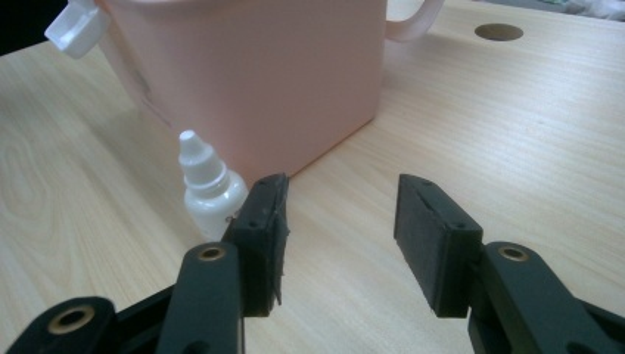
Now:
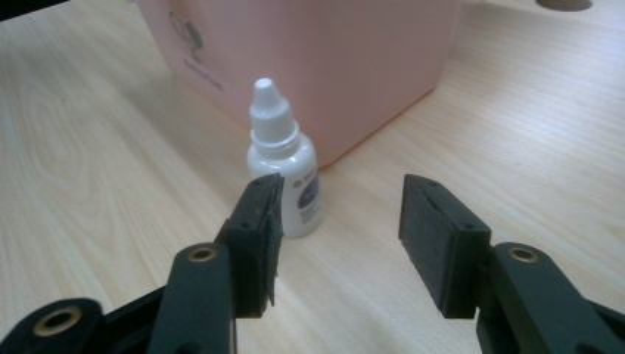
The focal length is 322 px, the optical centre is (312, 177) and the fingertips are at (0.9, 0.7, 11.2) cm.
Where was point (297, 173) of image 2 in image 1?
[228, 209]
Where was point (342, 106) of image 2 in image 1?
[277, 143]
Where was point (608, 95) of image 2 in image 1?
[546, 124]
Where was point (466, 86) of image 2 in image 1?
[407, 115]
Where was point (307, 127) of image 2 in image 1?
[240, 163]
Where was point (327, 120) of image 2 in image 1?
[264, 156]
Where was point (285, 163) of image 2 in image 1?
[218, 200]
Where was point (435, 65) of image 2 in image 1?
[370, 99]
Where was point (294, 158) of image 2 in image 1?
[226, 194]
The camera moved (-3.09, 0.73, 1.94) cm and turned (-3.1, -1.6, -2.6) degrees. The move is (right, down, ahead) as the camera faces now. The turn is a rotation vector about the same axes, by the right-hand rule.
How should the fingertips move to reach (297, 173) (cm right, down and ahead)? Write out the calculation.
Same point in image 1: (228, 209)
Lens distortion: small
With the camera's turn undone = (228, 209) rotated by (3.1, 1.6, 2.6) degrees = (237, 188)
Parallax in x = 237 - 297 = -60 px
Pixels from centre = 237 - 312 = -75 px
Depth = (focal length * move right - pixels from centre * move ahead) / parallax = (322 * (-3.09) - (-75) * 1.94) / (-60) = (-994.98 - (-145.5)) / (-60) = -849.48 / (-60) = 14.2 cm
Right of the camera = (x - centre x) * depth / focal length = (297 - 312) * 14.2 / 322 = -0.7 cm
Down from the camera = (y - centre y) * depth / focal length = (173 - 177) * 14.2 / 322 = -0.2 cm
Offset = (right, down, depth) - fingertips = (-0.7, -0.2, 14.2) - (0.9, 0.7, 11.2) = (-1.6, -0.9, 3.0) cm
If I closed now, would that point be between the fingertips? no
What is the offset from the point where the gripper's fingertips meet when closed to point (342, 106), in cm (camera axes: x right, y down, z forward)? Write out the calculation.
Same point in image 1: (277, 143)
Lens distortion: small
With the camera's turn undone = (277, 143) rotated by (3.1, 1.6, 2.6) degrees = (288, 124)
Parallax in x = 288 - 342 = -54 px
Pixels from centre = 288 - 312 = -24 px
Depth = (focal length * move right - pixels from centre * move ahead) / parallax = (322 * (-3.09) - (-24) * 1.94) / (-54) = (-994.98 - (-46.56)) / (-54) = -948.42 / (-54) = 17.6 cm
Right of the camera = (x - centre x) * depth / focal length = (342 - 312) * 17.6 / 322 = 1.6 cm
Down from the camera = (y - centre y) * depth / focal length = (106 - 177) * 17.6 / 322 = -3.9 cm
Offset = (right, down, depth) - fingertips = (1.6, -3.9, 17.6) - (0.9, 0.7, 11.2) = (0.7, -4.6, 6.4) cm
If I closed now, would that point be between the fingertips? no
